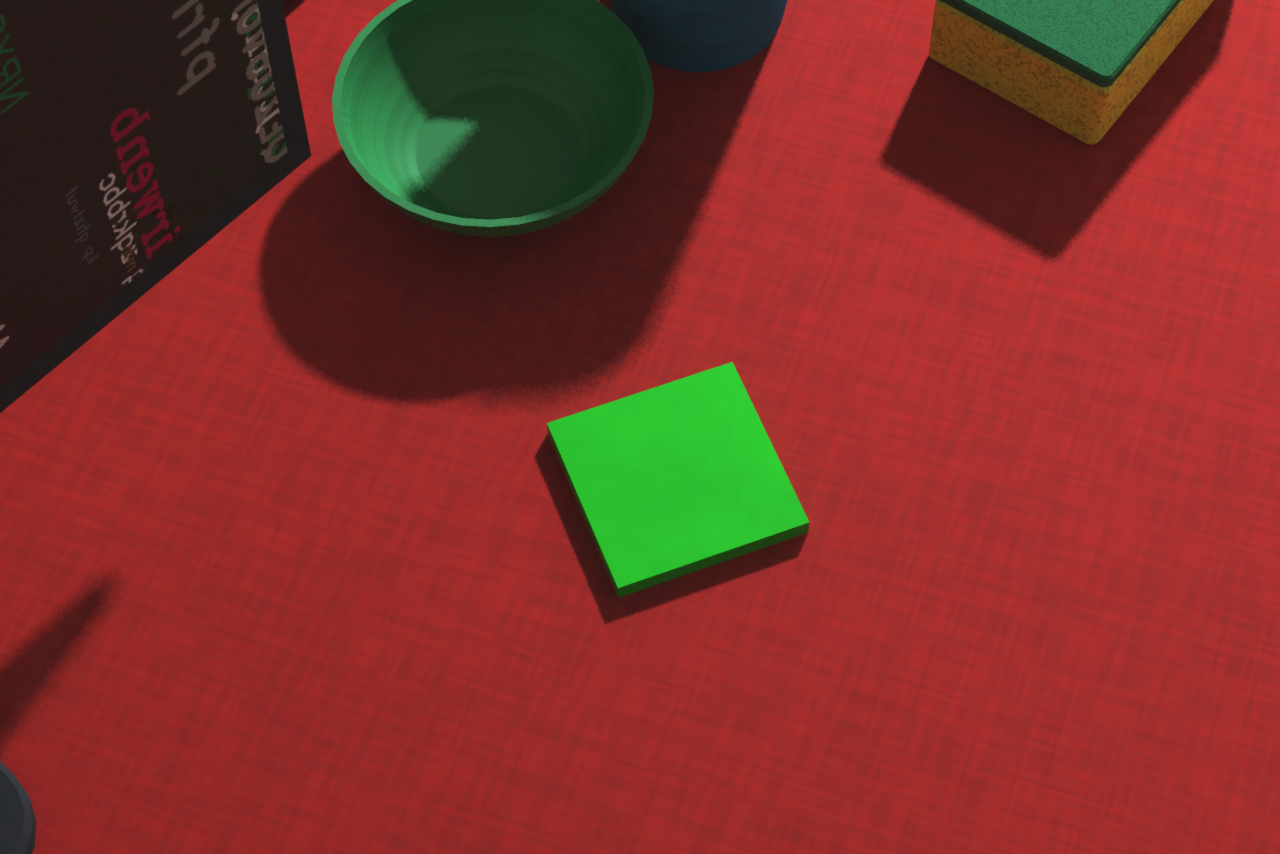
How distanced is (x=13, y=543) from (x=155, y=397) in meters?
0.069

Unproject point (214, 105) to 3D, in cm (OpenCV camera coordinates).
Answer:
(-12.5, -9.5, 77.3)

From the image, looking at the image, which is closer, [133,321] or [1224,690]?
[1224,690]

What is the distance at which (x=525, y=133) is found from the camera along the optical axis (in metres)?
0.932

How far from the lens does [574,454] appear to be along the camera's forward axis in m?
0.860

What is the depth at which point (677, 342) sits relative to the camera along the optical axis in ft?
2.922

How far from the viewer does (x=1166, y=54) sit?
0.947 m

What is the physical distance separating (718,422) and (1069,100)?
17.6cm

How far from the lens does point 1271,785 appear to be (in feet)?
2.640

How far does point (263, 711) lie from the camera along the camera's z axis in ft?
2.692

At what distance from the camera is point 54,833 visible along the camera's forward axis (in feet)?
2.624

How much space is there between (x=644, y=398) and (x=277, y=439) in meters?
0.123

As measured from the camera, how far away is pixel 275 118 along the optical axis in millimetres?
802

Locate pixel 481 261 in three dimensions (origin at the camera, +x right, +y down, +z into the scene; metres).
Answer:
(-0.055, -0.057, 0.909)

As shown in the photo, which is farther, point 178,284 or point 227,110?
point 178,284

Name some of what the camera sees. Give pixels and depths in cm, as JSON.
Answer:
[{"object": "tile", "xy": [676, 479], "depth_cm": 85.5}]

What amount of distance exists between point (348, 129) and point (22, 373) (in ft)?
0.557

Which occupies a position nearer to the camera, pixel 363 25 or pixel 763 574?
pixel 763 574
